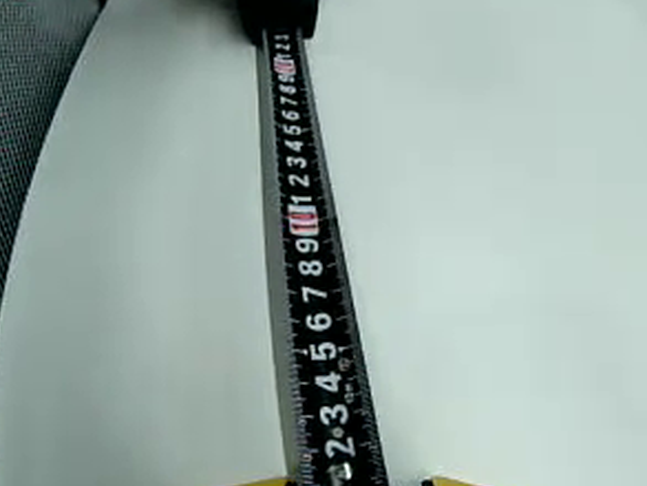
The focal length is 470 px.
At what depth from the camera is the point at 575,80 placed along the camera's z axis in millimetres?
232

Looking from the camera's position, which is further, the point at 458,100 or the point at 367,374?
the point at 458,100

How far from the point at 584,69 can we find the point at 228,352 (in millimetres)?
251

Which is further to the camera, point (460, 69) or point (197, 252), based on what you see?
point (460, 69)

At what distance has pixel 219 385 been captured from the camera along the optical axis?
0.150 m

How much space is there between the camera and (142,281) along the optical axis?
0.172 metres

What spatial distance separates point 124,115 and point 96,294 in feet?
0.345

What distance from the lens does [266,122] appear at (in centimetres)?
21.1

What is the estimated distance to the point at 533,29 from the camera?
0.260m

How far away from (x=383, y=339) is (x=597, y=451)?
87 millimetres

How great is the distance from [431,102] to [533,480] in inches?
6.88

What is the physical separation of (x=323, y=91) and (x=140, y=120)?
0.312 feet

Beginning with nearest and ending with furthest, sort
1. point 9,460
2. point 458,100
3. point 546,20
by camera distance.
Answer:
point 9,460 < point 458,100 < point 546,20

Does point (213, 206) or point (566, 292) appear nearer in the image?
point (566, 292)

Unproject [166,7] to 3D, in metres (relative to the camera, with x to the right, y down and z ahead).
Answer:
(-0.113, -0.166, 0.289)

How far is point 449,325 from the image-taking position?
0.520ft

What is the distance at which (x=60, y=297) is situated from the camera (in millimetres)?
169

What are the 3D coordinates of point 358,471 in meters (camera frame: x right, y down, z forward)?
(0.009, 0.065, 0.121)

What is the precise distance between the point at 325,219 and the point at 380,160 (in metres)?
0.041

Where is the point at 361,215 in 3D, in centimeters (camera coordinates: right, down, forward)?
(1.5, -1.1, 18.5)

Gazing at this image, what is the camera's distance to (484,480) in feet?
0.422

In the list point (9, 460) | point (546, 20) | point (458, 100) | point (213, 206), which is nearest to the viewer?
point (9, 460)

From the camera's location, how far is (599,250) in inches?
6.76
